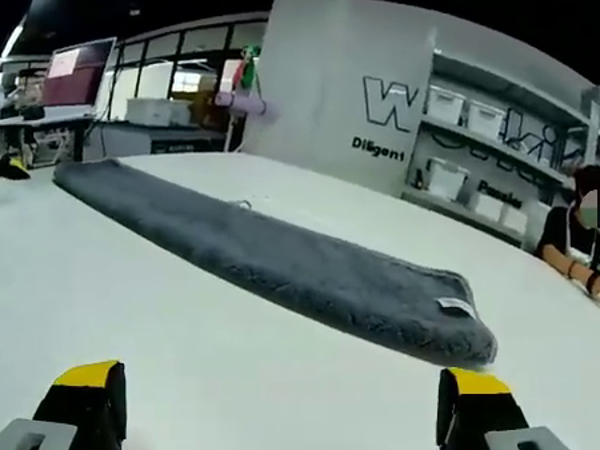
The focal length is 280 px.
Kindly provide the distance between the towel at column 274, row 258 and pixel column 272, row 146. Report lengths in m. Roughly is fine. about 2.7 m
Estimate the distance between the camera and the towel at column 274, row 258. Report lengths in m. Roughly is fine. about 0.3 m
Am I right that pixel column 204, row 24 is closer to the camera than the small white label at column 455, row 305, or not? nope
